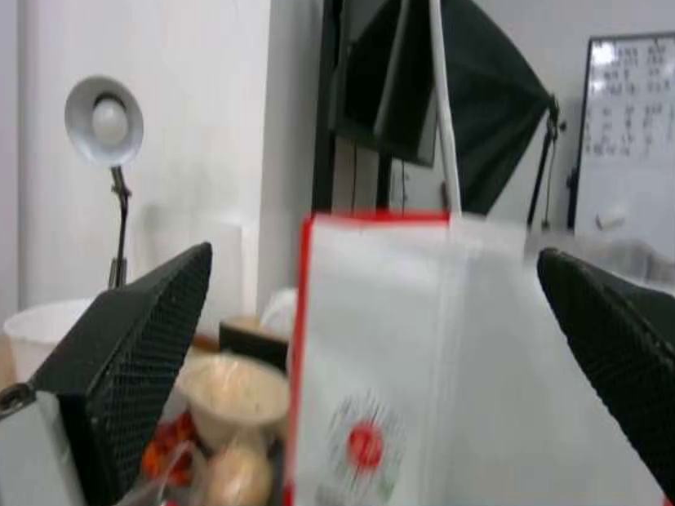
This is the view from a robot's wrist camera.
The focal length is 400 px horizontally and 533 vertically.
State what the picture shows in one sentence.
The picture shows a gripper's black fingers on either side of a large white object with red edges, in a room with a lamp, a softbox and a whiteboard.
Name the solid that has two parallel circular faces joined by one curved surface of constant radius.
A cylinder.
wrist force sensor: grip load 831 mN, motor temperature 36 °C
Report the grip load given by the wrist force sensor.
The grip load is 831 mN.
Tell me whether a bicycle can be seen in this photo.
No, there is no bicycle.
how far away is the point at x=435, y=377 from the camera in this shot
(in inches) Leave out the unit.
7.8
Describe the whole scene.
A large white object with red edges and a red printed mark sits between two black textured gripper fingers. Behind it on the left are a pale bowl, a white tub and a grey lamp against a white wall. A black lighting softbox and a whiteboard with writing are in the background on the right.
